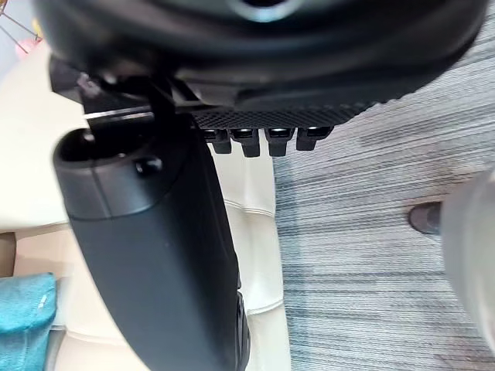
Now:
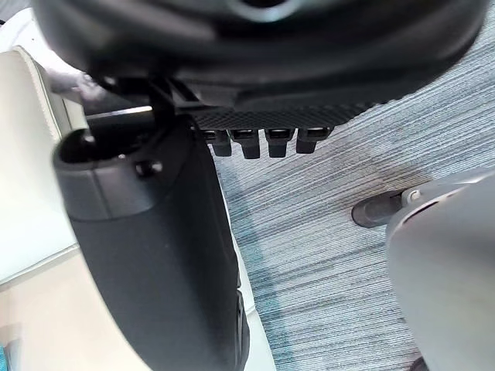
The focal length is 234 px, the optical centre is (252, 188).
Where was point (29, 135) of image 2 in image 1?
hidden
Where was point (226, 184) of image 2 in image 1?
[277, 170]
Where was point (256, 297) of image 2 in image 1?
[285, 290]
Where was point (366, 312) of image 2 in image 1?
[400, 339]
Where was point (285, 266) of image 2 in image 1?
[321, 268]
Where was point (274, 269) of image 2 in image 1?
[309, 268]
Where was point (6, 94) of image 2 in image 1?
hidden
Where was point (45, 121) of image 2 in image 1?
hidden
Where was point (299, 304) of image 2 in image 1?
[328, 310]
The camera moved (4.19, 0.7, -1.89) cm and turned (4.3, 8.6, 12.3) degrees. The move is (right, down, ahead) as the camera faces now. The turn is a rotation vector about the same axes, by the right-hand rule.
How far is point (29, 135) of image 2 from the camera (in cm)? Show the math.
Match in image 1: hidden, so can't triangulate
Estimated depth ≈ 26.2 cm
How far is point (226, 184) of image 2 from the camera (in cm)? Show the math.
Match in image 1: (277, 170)
Lens distortion: small
Corrected for the turn = (277, 170) rotated by (-4.3, -8.6, -12.3) degrees = (240, 186)
Parallax in x = 240 - 226 = 14 px
Pixels from centre = 240 - 252 = -12 px
Depth = (focal length · move right - pixels from centre · move ahead) / parallax = (234 · 4.19 - (-12) · (-1.89)) / 14 = (980.46 - 22.68) / 14 = 957.78 / 14 = 68.4 cm
